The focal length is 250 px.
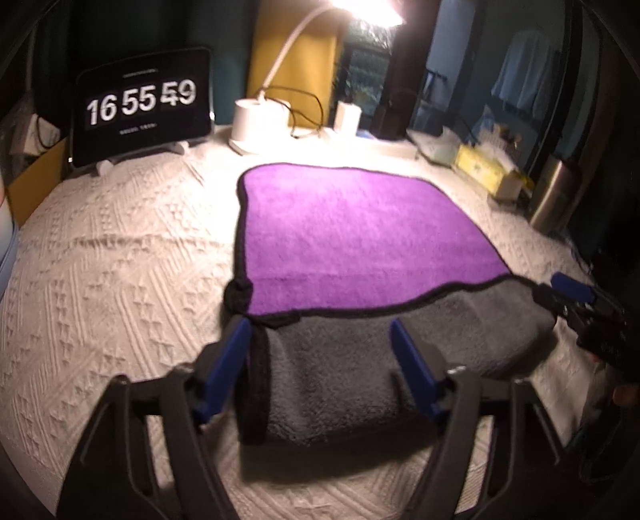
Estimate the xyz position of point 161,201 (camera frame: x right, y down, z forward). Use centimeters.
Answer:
(-16.4, -6.0, 21.4)

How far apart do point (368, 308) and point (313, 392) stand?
0.072 meters

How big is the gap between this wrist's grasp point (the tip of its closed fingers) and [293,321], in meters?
0.016

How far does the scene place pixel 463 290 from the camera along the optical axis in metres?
0.167

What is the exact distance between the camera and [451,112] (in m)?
1.715

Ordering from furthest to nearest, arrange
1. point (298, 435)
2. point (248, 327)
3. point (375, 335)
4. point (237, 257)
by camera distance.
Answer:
point (237, 257) → point (375, 335) → point (248, 327) → point (298, 435)

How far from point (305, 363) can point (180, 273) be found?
0.112m

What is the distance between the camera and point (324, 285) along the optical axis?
17.0cm

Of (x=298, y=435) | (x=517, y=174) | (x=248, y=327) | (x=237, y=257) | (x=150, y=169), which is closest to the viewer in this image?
(x=298, y=435)

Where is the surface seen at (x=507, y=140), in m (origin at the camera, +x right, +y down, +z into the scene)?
(0.445, -0.278, 0.396)

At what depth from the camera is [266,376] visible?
0.101m

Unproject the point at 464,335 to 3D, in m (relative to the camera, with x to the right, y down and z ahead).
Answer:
(0.097, 0.051, 0.135)

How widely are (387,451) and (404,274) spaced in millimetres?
136

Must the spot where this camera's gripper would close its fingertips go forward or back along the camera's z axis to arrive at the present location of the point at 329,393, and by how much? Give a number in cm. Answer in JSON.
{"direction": "back", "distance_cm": 2.8}

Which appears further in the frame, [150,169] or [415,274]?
[150,169]

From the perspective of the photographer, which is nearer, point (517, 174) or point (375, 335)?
point (375, 335)

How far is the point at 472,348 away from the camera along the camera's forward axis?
0.414 feet

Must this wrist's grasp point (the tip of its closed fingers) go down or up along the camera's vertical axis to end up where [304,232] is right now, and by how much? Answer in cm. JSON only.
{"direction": "up", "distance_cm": 5.7}

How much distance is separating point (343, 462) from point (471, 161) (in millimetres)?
484

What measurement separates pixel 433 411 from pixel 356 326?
8.2 cm

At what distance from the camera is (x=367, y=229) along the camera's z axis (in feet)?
0.749

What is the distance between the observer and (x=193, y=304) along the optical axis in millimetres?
145

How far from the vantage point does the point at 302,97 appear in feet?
1.187

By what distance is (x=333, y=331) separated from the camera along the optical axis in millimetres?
135

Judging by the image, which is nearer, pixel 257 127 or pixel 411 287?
pixel 411 287

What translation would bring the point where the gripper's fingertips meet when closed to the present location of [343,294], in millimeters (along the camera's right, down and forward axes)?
(18, -10, 37)

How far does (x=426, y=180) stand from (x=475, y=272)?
20.5 cm
